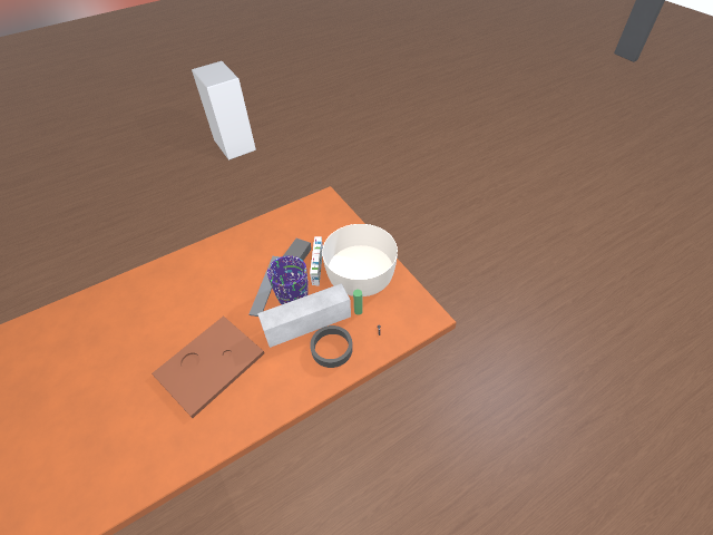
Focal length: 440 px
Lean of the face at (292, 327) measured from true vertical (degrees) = 1
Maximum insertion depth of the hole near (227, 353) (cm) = 0.5
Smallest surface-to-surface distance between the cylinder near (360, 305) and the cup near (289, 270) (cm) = 11.5
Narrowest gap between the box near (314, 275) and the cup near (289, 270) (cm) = 1.0
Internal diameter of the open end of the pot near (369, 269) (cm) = 17.9
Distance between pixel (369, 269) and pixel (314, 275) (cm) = 14.5
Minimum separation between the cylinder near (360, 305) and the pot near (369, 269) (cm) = 2.4
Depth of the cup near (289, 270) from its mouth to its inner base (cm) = 8.4
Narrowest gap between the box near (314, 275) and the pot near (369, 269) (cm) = 1.1
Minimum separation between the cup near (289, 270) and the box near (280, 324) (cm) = 2.6
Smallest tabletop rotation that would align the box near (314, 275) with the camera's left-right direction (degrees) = 88
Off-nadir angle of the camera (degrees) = 40
